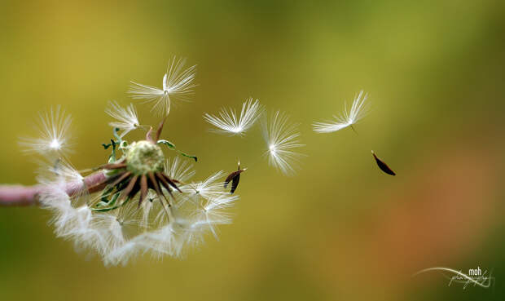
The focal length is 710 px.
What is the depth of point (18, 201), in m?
0.108
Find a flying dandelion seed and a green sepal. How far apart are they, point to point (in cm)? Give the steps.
Flying dandelion seed: pixel (169, 89), depth ≈ 13.1 cm
Green sepal: pixel (174, 148), depth ≈ 11.3 cm
Difference in the image plane ≈ 1.1 cm
Depth difference = 13.1 - 11.3 = 1.8 cm
Straight-line distance = sqrt(difference in the image plane^2 + depth difference^2) = sqrt(1.1^2 + 1.8^2) = 2.1 cm
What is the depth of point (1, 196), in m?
0.107
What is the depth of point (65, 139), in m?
0.125
